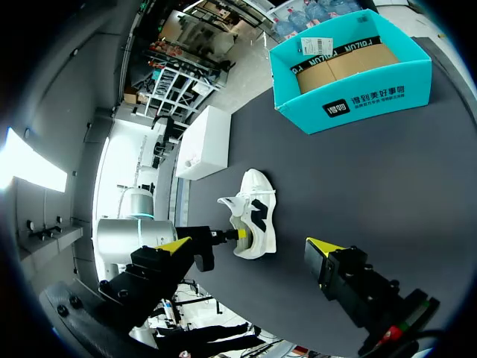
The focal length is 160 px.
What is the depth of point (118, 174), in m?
3.298
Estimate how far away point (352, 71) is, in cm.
31.1
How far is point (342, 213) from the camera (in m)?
0.324
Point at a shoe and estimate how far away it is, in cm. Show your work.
Pixel: (252, 205)
Endpoints: (230, 220), (274, 207)
Apparent size = √((274 − 230)² + (220 − 207)²) = 46 px
Actual size ≈ 13.7 cm
Distance from the camera = focal length × actual size ÷ apparent size = 160 × 13.7 ÷ 46 = 47.7 cm
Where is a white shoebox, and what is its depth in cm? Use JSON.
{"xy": [204, 145], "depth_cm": 64.3}
